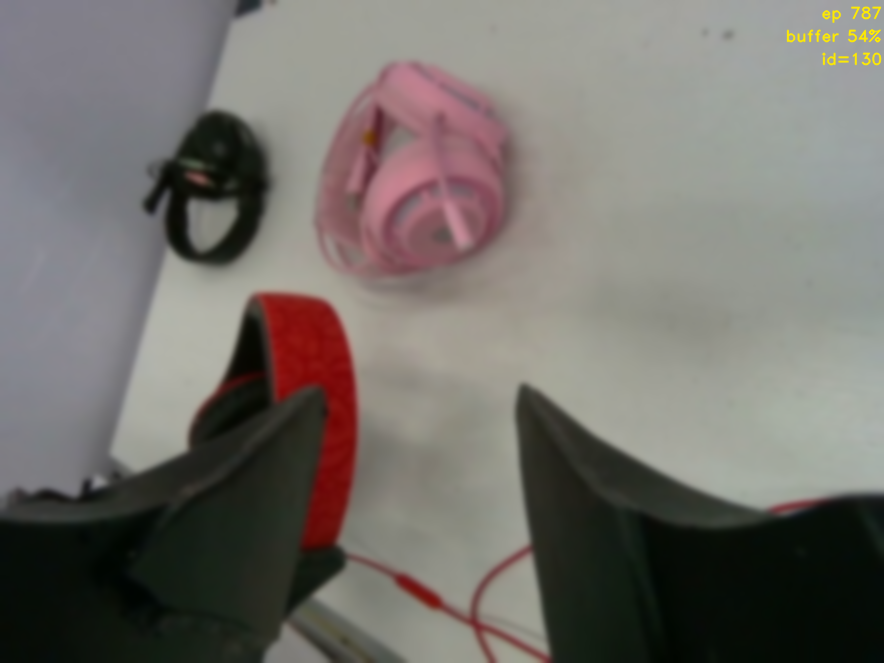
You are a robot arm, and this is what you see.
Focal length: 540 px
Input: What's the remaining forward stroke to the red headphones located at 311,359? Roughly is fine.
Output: around 66 millimeters
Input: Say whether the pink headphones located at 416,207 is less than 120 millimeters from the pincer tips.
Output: no
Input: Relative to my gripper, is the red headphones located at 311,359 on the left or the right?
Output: left
